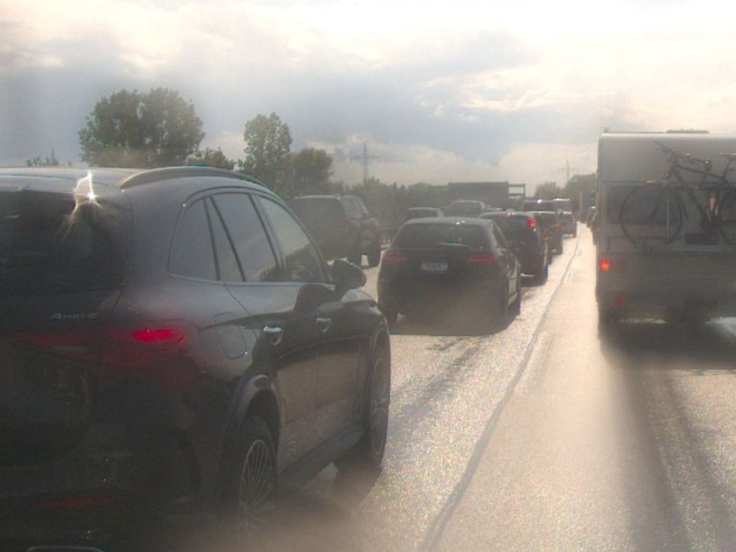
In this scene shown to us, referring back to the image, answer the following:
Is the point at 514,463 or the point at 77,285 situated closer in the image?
the point at 77,285

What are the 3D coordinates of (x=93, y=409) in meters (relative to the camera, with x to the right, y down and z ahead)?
(-0.82, 0.38, 4.26)

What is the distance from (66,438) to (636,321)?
11.5 m

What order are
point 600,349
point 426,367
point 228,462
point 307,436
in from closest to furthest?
point 228,462, point 307,436, point 426,367, point 600,349

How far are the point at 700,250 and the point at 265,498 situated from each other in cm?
994

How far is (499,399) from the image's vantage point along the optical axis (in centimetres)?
1106

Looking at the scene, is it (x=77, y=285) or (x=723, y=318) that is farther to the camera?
(x=723, y=318)

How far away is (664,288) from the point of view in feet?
48.7

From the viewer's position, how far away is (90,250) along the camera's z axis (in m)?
4.51

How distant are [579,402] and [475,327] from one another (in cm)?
684

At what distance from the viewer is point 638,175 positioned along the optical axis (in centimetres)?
1497

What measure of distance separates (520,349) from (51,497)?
421 inches

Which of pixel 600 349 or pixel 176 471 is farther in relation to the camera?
pixel 600 349

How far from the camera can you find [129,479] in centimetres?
428

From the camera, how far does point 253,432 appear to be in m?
5.33

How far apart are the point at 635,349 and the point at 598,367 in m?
2.06

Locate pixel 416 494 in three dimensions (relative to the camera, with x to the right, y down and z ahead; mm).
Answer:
(267, 1126, 7383)

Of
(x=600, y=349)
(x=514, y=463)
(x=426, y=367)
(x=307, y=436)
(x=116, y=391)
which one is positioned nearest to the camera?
(x=116, y=391)

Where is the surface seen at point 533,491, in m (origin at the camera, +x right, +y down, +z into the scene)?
(0.91, 1.14, 7.44)

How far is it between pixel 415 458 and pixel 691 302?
7.38 metres

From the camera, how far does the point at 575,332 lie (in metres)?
17.0

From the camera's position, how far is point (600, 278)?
1513cm

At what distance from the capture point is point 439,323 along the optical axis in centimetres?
1832
